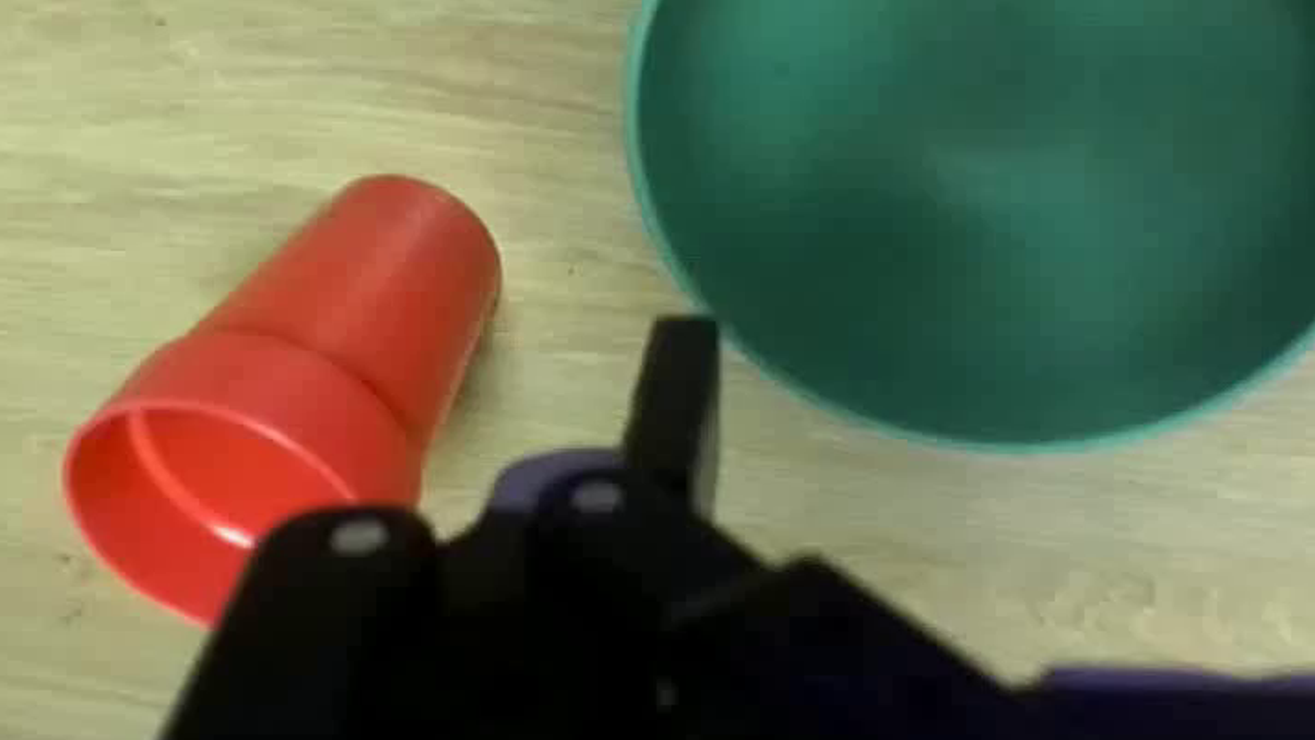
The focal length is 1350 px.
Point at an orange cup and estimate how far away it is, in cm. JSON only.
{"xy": [268, 425], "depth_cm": 28.7}
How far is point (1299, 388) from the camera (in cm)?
37.1
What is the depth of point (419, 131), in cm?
36.6
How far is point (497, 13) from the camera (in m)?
0.343
